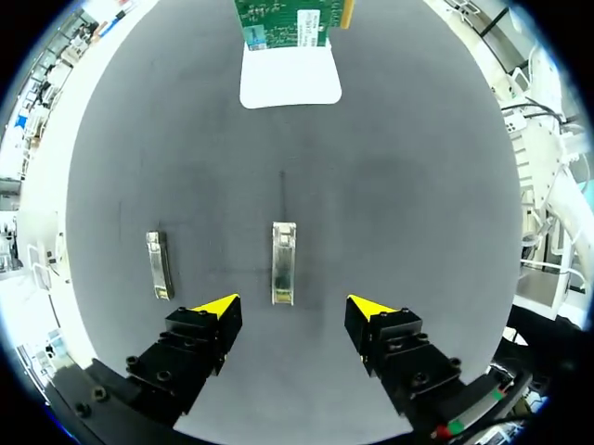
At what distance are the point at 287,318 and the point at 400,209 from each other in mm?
120

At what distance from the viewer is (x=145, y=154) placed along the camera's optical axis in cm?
13.3

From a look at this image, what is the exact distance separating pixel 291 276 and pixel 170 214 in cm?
10.9

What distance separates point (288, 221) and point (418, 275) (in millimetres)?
115

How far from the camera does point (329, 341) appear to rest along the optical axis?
0.137 m

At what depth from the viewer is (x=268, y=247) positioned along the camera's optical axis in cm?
13.6

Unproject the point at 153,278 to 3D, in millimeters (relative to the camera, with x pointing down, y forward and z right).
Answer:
(45, 128, -124)

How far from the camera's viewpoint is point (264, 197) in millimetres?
135

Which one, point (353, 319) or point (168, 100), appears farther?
point (168, 100)

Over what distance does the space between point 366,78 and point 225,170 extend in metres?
0.149

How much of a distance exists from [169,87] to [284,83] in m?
0.127

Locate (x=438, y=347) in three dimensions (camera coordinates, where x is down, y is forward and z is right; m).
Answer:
(0.130, 0.138, 0.149)

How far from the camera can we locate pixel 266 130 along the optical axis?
0.134 metres

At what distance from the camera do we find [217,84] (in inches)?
5.23

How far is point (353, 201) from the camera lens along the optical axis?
0.135 metres

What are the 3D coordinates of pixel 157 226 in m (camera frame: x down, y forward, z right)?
(0.001, 0.134, -0.120)

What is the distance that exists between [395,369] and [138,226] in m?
0.205

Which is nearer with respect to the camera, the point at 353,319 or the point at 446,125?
the point at 353,319

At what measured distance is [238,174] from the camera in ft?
0.442

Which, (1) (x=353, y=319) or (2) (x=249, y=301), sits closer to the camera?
(1) (x=353, y=319)

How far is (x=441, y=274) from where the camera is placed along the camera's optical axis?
0.136 m
